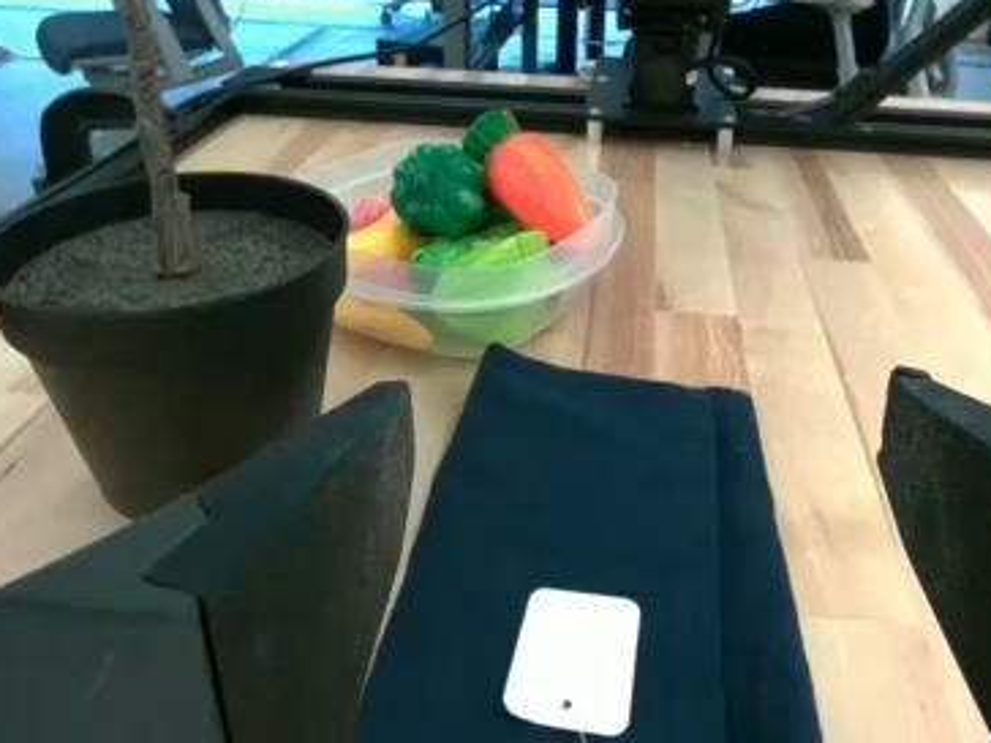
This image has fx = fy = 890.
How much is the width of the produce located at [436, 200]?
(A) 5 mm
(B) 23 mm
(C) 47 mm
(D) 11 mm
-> C
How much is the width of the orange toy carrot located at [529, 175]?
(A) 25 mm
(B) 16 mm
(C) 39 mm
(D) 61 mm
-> C
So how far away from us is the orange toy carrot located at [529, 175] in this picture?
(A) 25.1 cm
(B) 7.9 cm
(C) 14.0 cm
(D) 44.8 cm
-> D
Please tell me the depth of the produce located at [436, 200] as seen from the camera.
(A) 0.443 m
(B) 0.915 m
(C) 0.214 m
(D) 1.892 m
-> A
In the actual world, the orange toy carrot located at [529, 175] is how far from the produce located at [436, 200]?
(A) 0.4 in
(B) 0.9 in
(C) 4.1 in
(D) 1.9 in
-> D
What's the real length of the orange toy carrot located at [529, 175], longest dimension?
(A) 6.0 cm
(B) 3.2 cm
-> A
